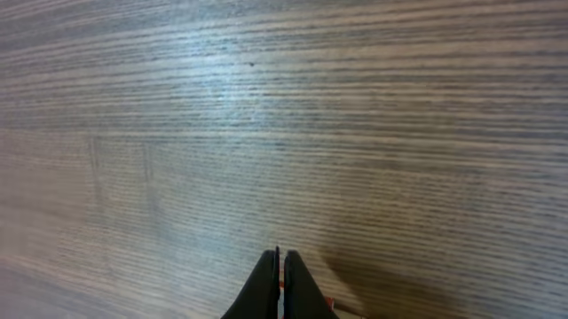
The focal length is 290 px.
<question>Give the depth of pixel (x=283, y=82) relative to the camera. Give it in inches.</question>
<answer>That's 4.2 inches.</answer>
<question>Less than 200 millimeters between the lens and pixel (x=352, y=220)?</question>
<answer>yep</answer>
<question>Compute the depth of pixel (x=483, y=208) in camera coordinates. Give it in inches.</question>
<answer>Maybe 3.7 inches.</answer>
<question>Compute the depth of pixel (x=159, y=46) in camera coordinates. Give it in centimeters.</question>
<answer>The camera is 12.1 centimeters from pixel (x=159, y=46).</answer>
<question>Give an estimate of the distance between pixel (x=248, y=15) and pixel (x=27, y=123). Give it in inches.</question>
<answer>Best guess: 5.8 inches.</answer>
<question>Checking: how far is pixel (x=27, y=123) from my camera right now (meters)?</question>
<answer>Its depth is about 0.161 meters.</answer>
